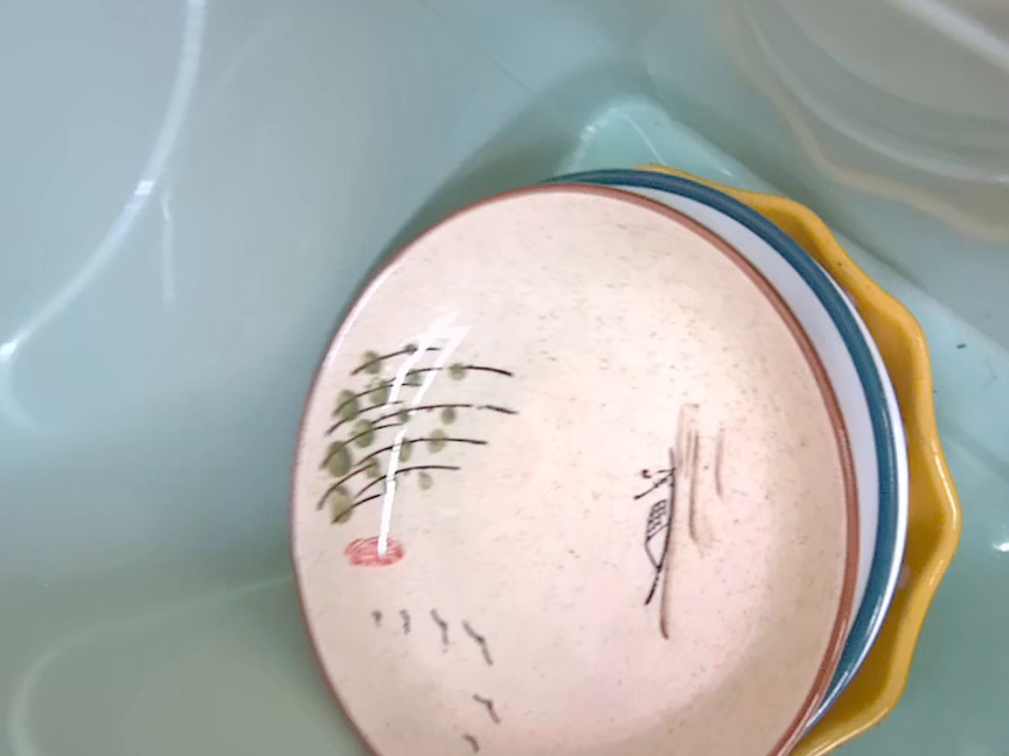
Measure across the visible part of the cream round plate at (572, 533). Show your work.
True size ≈ 17.9 cm
Opposite edges: (347, 315), (835, 699)
Apparent size = √((835 - 347)² + (699 - 315)²) = 621 px
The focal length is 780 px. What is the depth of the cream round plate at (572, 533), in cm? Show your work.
Distance = focal length · true size / apparent size = 780 · 17.9 / 621 = 22.5 cm
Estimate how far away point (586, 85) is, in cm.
27.4
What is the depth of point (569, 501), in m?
0.244
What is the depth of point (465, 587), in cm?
25.6
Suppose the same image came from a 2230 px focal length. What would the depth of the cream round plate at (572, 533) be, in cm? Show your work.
Distance = focal length · true size / apparent size = 2230 · 17.9 / 621 = 64.3 cm
